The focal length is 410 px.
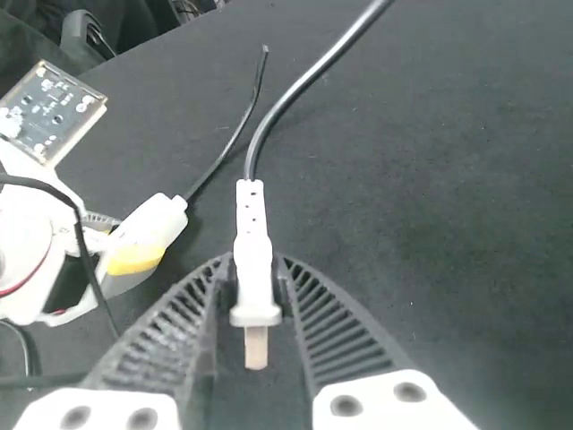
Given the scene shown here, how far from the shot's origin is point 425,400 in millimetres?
74

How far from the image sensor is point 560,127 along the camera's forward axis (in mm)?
248

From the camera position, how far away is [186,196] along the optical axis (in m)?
0.30

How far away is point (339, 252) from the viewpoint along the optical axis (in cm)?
24.9

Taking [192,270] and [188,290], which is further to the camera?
[192,270]

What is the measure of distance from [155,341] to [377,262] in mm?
172

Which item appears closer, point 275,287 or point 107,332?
point 275,287

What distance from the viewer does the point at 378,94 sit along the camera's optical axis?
30.0 centimetres

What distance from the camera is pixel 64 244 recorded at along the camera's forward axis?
7.95 inches

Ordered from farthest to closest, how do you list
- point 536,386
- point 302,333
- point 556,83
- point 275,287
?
point 556,83, point 536,386, point 275,287, point 302,333

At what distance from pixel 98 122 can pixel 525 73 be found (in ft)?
1.14

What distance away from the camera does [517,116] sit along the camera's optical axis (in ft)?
0.85

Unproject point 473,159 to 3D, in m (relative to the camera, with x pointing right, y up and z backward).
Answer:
(0.119, 0.031, -0.254)

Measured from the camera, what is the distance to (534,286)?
211 mm

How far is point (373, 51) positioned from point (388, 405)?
301mm

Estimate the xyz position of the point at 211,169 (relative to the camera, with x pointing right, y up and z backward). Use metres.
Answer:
(-0.053, 0.030, -0.307)

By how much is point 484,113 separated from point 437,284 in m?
0.12
